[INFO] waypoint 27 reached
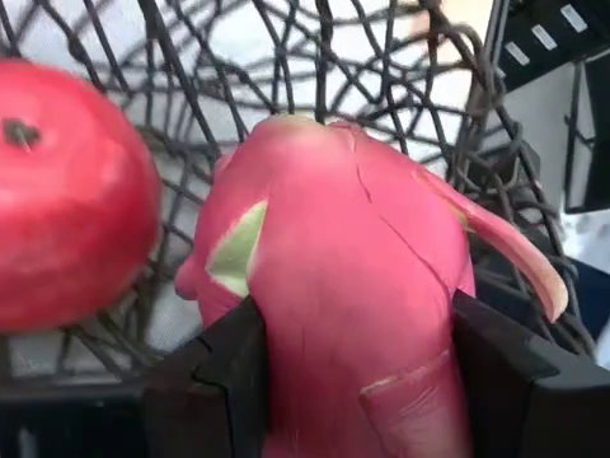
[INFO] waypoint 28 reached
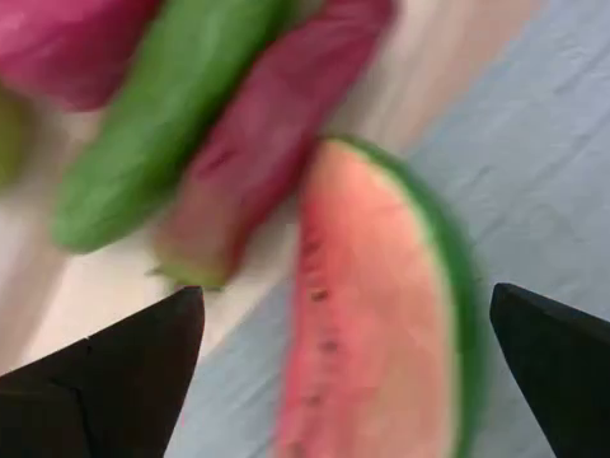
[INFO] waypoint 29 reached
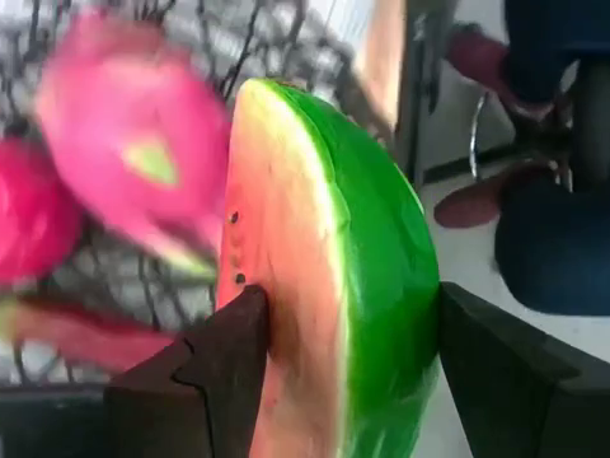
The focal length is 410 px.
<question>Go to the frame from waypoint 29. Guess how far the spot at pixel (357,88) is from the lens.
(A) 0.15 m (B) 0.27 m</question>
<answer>B</answer>
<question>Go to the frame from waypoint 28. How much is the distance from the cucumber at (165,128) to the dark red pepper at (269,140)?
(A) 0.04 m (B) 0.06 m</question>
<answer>A</answer>
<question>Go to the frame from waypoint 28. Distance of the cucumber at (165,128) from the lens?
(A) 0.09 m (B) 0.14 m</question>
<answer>B</answer>
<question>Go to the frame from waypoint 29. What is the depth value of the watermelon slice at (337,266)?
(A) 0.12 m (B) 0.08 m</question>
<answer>B</answer>
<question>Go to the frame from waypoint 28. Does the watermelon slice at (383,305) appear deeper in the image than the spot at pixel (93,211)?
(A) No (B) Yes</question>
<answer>A</answer>
